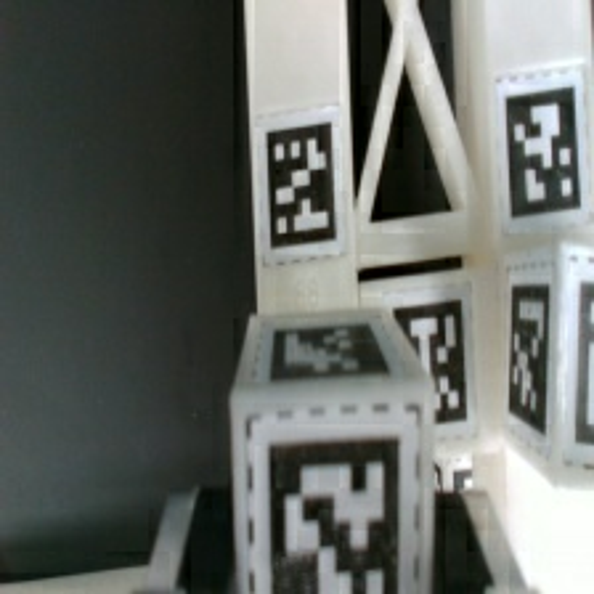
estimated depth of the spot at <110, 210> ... 0.214 m.
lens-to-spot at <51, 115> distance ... 0.198 m.
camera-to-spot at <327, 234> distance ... 0.128 m.
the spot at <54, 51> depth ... 0.189 m.
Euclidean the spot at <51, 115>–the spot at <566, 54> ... 0.210 m.
